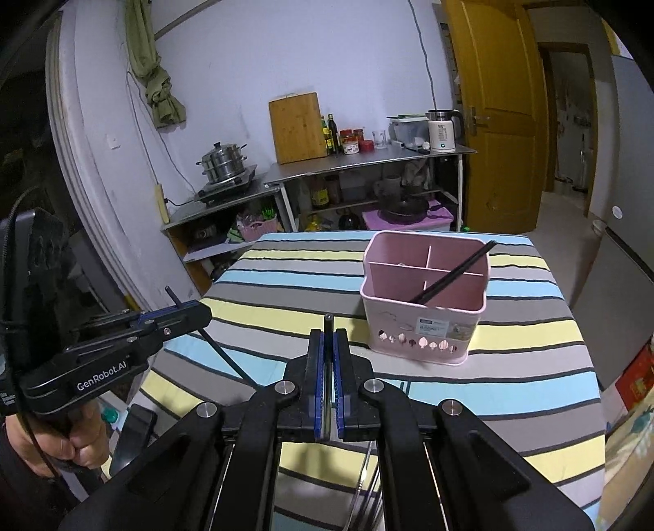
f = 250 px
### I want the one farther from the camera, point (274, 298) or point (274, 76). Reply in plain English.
Point (274, 76) is the more distant one.

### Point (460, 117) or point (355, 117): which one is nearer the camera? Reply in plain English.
Point (460, 117) sits closer.

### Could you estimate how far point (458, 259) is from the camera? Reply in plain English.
It's roughly 11.5 in from the lens.

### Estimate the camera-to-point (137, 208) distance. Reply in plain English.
Around 40.3 in.

